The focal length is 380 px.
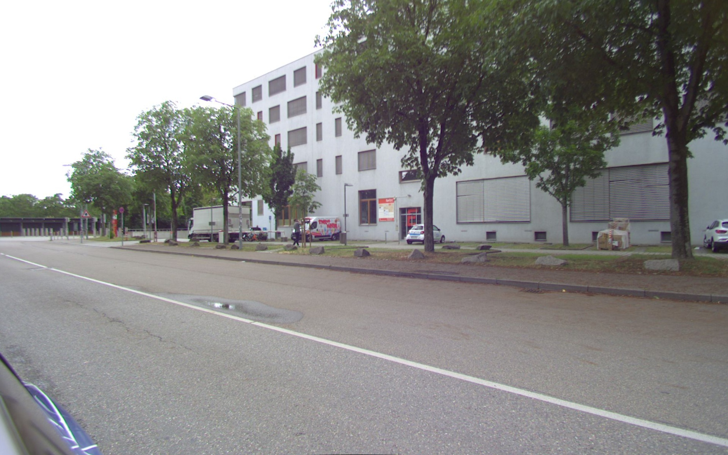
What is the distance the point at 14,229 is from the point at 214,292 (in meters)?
82.2

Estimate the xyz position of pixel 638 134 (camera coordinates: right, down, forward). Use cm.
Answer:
(1747, -558, 2357)

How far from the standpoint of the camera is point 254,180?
2491 centimetres

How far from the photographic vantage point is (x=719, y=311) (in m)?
6.22

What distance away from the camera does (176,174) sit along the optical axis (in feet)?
95.5

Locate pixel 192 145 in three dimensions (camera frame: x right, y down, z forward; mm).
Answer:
(-13301, -6322, 30341)

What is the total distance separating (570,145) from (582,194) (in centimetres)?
611

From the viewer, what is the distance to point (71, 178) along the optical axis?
46705 mm

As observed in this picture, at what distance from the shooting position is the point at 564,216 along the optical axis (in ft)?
86.1

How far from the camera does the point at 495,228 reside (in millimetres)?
29326

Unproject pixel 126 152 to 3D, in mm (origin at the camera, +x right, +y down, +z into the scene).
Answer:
(-17638, -5410, 28748)

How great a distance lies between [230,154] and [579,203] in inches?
936

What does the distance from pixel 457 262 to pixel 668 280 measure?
19.1 feet

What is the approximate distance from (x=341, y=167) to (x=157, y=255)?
21.5m

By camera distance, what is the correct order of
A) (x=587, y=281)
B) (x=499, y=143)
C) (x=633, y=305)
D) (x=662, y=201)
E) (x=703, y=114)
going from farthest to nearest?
(x=662, y=201), (x=499, y=143), (x=703, y=114), (x=587, y=281), (x=633, y=305)

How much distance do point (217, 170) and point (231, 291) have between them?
16.1m

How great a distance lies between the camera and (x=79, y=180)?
39.6 m

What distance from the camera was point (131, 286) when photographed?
407 inches

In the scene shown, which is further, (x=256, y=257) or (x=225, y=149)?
(x=225, y=149)

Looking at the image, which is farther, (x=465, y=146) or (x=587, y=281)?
(x=465, y=146)

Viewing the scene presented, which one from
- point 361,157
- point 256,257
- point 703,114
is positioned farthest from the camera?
point 361,157

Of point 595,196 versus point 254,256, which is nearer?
point 254,256

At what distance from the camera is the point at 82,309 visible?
7457 millimetres
